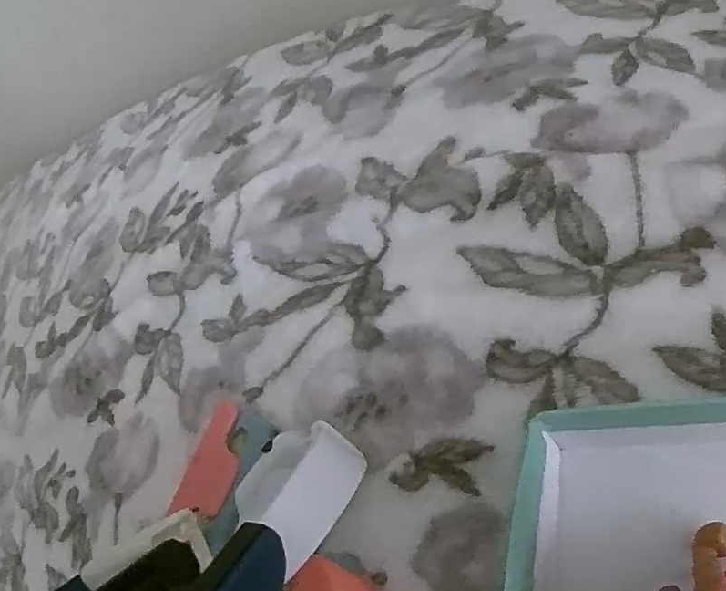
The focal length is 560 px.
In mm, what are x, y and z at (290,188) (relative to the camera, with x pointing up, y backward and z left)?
(59, -308, 42)

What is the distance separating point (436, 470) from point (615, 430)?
64 mm

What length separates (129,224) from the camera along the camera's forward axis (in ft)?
1.29

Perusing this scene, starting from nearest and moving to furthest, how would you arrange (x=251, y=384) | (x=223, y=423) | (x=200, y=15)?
(x=223, y=423) < (x=251, y=384) < (x=200, y=15)

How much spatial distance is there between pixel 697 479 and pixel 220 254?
0.847 ft

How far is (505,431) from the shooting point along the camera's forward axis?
18.0 cm

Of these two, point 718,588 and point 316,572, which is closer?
point 718,588

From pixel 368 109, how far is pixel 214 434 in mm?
196

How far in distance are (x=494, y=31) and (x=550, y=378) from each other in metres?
0.22

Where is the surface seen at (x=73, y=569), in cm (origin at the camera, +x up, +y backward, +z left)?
(-14.0, -25.7, 17.2)

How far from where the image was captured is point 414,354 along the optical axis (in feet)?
0.70

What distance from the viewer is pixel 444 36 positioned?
12.76 inches

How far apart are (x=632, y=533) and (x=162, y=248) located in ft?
1.02

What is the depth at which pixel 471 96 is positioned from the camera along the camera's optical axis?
27.9cm

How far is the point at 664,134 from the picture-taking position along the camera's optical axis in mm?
210

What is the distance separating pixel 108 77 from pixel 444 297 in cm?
52.0

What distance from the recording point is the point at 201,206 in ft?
1.14

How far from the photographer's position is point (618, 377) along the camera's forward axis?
17.0 centimetres

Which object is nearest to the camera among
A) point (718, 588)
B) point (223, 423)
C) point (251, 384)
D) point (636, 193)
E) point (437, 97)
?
point (718, 588)

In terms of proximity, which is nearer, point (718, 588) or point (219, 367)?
point (718, 588)

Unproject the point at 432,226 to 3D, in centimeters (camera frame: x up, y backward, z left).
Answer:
(3.0, -24.0, -2.9)

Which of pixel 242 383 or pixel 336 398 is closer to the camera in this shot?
pixel 336 398

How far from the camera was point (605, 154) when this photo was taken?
213 mm
